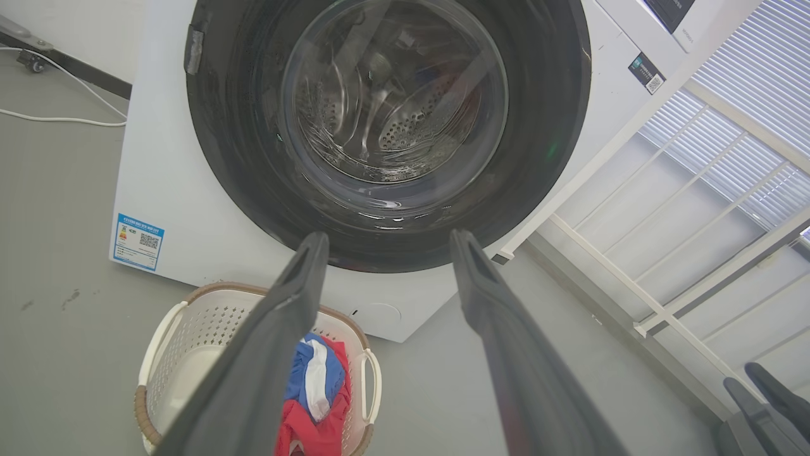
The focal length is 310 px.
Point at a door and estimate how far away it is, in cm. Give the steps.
Location: (234, 145)
Edge pixels: (197, 136), (576, 136)
Span in the image = 576 - 197 = 379 px
Actual span ~ 48.8 cm
Depth = focal length * actual span / span in the image = 310 * 48.8 / 379 = 39.9 cm
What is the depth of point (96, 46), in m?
0.809
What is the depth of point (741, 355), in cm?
162.2
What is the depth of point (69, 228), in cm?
54.7
